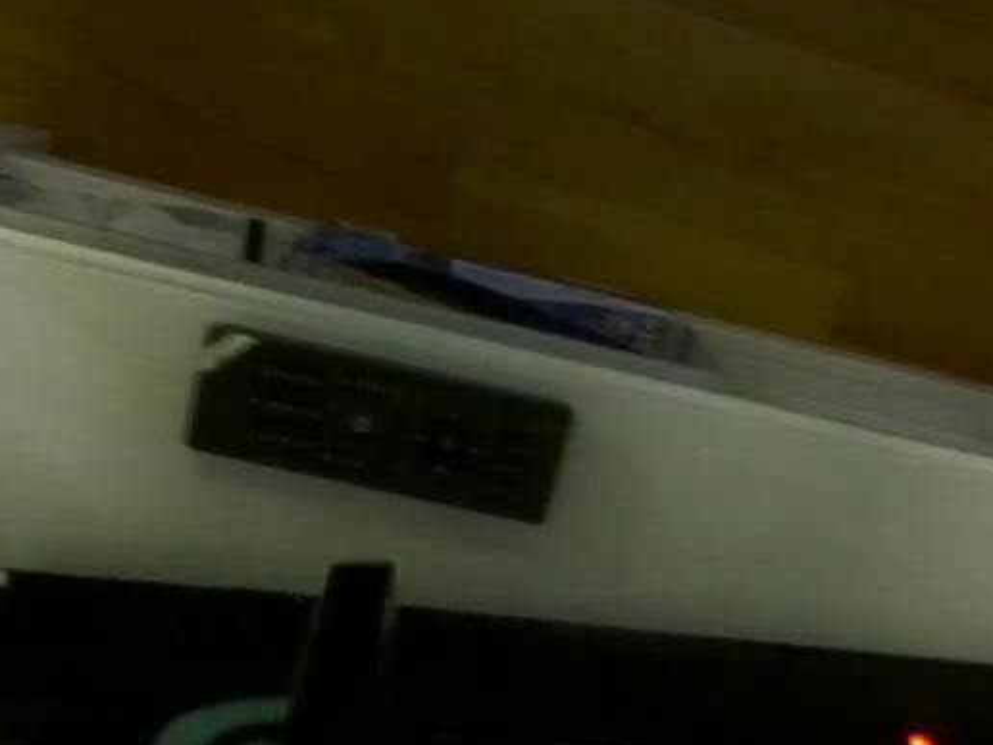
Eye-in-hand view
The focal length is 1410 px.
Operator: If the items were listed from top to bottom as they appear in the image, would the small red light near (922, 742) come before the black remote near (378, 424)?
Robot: no
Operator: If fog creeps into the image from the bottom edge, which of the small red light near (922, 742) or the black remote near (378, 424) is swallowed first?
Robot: the small red light
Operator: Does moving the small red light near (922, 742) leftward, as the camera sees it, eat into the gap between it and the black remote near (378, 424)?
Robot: yes
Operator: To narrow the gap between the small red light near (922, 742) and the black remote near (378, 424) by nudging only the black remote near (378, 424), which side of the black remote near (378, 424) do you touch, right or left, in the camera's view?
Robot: left
